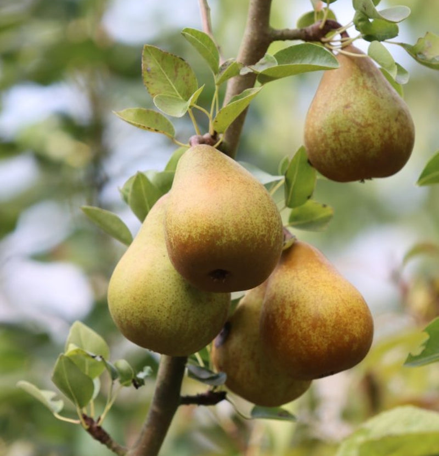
the thin twig near (203, 398) distance to camera:
0.75 meters.
the branch near (256, 51) distance to camera:
0.72 meters.
the green leaf near (298, 61) distance to camera:
0.67 meters.
the pear on branch near (162, 296) distance to camera:
0.65 meters.
the leaf cluster near (85, 376) distance to camera:
0.73 meters.
the thin twig near (203, 398) longest dimension:
0.03 meters.
breadth of the pear on branch near (162, 296):
0.07 meters.
